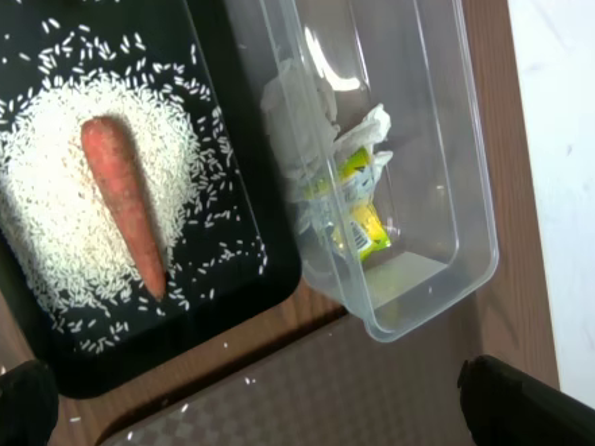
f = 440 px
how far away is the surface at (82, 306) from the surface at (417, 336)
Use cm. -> 32.5
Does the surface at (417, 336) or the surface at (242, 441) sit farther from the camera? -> surface at (417, 336)
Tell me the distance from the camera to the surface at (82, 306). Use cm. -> 28.9
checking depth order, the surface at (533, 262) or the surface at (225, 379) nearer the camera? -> surface at (225, 379)
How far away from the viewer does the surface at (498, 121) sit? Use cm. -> 48.7
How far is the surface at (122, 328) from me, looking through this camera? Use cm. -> 30.5
